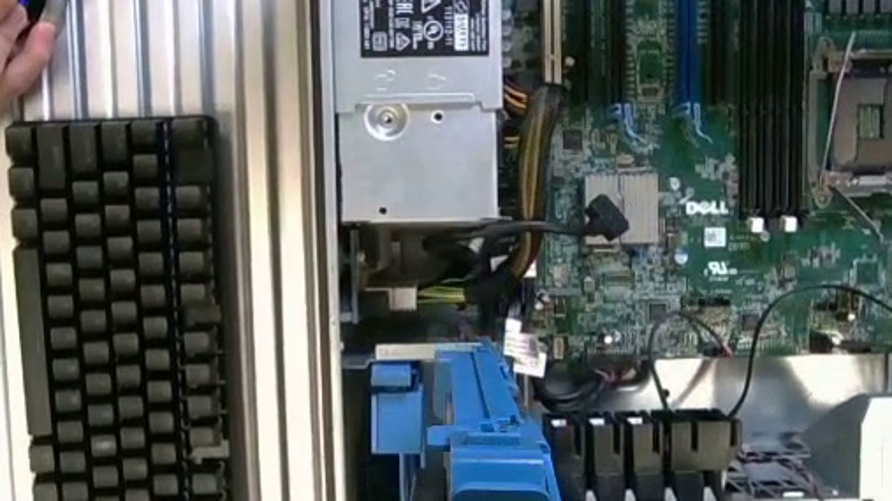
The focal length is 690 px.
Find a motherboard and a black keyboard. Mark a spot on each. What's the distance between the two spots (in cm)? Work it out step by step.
Motherboard: pixel (783, 43), depth ≈ 41.6 cm
Black keyboard: pixel (115, 194), depth ≈ 40.8 cm
Difference in the image plane ≈ 41.2 cm
Depth difference = 41.6 − 40.8 = 0.8 cm
Straight-line distance = √(difference in the image plane² + depth difference²) = √(41.2² + 0.8²) = 41.2 cm
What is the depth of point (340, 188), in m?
0.278
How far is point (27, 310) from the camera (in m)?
0.415
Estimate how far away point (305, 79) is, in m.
0.437
